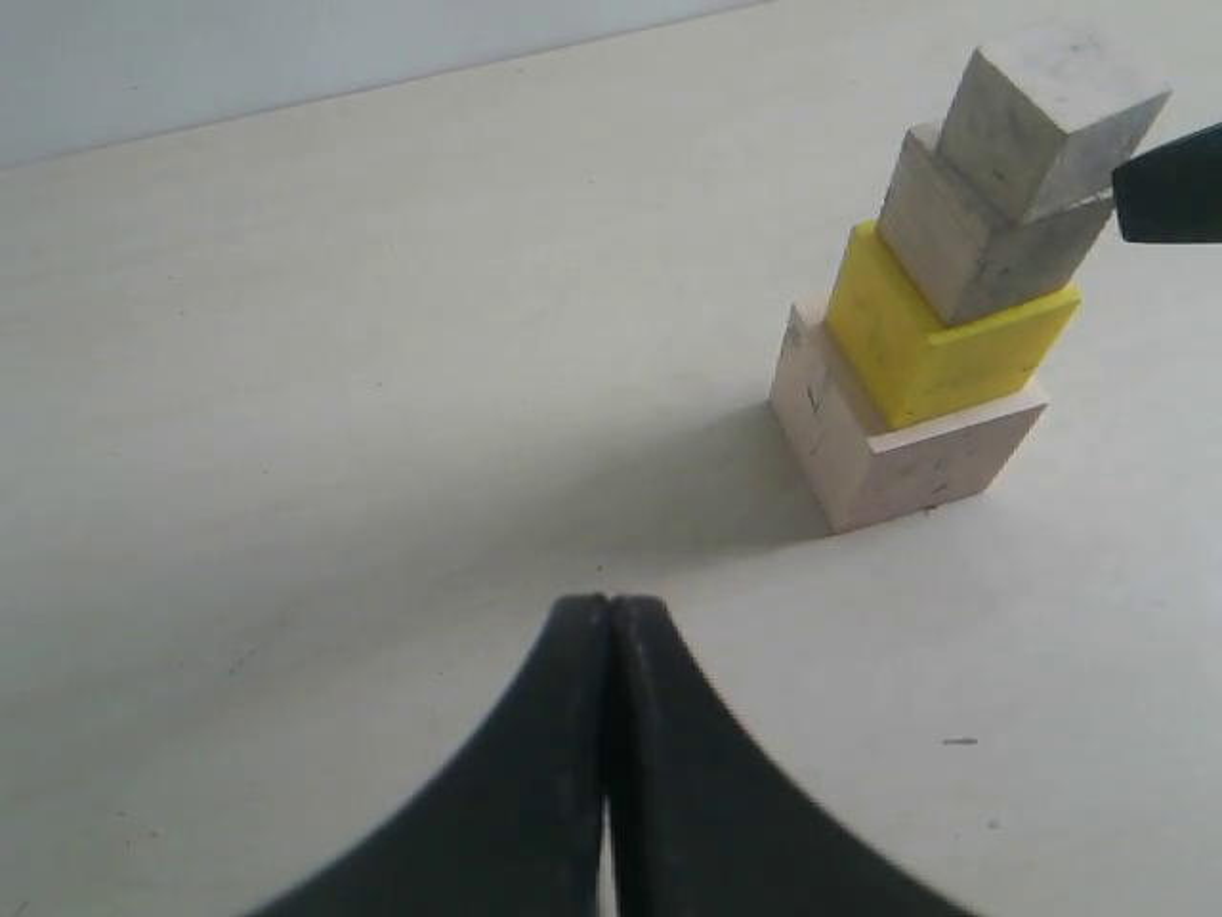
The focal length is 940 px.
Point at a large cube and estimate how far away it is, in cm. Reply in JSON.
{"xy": [978, 262], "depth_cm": 29.9}
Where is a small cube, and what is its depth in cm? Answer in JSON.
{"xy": [871, 472], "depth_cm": 38.7}
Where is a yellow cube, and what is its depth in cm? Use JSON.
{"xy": [923, 371], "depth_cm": 34.2}
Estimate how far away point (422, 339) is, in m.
0.50
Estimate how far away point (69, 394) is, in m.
0.49
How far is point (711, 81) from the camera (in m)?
0.61
